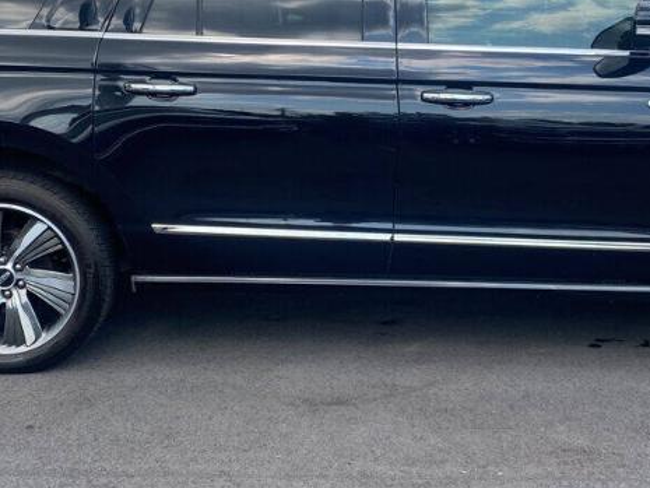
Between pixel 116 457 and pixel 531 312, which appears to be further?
pixel 531 312

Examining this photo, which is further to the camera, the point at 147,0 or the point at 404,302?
the point at 404,302

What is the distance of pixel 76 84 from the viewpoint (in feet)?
15.6

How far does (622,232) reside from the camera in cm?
482

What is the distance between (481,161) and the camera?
473cm

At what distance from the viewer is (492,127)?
15.4 feet

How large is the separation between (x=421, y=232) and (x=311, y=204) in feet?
1.57

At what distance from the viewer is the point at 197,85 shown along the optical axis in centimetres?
473

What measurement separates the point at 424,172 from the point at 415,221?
21cm

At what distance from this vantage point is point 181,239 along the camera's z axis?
16.1 feet

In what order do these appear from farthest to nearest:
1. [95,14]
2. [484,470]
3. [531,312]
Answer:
1. [531,312]
2. [95,14]
3. [484,470]

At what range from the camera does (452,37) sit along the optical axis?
4.74m

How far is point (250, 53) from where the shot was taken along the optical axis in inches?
186

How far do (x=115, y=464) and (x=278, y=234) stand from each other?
48.3 inches

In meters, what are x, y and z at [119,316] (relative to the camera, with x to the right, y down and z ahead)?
(-1.04, 0.37, 5.86)

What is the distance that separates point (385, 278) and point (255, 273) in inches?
22.2

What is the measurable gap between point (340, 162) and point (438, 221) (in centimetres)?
48

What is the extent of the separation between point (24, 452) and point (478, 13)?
2496mm

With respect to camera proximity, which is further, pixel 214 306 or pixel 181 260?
pixel 214 306

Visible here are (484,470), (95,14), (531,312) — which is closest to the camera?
(484,470)

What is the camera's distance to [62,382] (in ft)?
16.2

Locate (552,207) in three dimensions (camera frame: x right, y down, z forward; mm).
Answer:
(952, -153, 4793)

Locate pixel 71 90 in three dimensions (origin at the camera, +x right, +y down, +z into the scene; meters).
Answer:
(-1.04, -0.63, 4.74)
